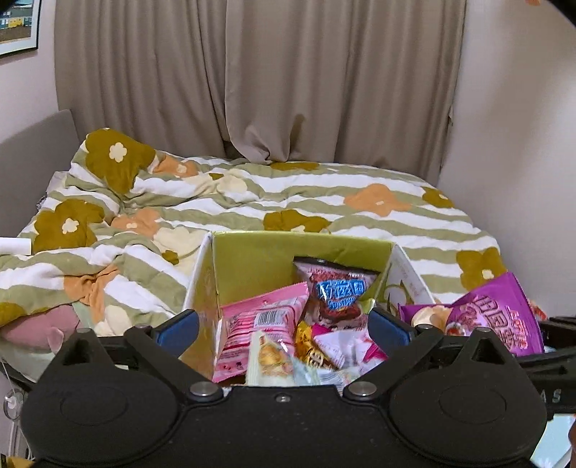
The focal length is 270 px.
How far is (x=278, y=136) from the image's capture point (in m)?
1.22

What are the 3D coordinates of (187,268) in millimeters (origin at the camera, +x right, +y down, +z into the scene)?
(-254, 50, 677)

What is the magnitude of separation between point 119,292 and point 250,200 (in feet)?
1.91

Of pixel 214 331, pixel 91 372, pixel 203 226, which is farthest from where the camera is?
pixel 203 226

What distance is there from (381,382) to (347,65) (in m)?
1.42

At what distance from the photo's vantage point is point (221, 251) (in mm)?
314

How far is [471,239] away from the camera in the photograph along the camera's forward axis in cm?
86.3

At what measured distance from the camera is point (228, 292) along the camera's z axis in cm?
34.0

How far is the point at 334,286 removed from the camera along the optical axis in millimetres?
312

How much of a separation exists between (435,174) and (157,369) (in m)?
1.70

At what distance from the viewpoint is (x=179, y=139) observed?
124.1cm

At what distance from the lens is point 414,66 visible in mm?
1031

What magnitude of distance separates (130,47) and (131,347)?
1426 mm

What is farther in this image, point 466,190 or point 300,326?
point 466,190

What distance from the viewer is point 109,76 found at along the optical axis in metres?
0.90

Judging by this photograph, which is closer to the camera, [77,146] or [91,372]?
[91,372]

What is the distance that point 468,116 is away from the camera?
104.1cm

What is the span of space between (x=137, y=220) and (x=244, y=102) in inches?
27.51

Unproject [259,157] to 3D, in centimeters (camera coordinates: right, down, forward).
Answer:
(-11.0, -42.8, 119.3)

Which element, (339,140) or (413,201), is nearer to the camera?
(413,201)

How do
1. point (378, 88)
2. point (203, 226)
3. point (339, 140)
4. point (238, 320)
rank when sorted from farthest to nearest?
point (339, 140) > point (378, 88) > point (203, 226) > point (238, 320)

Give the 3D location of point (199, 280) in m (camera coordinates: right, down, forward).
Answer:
(-0.085, 0.032, 0.261)

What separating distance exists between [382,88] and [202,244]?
1326 mm
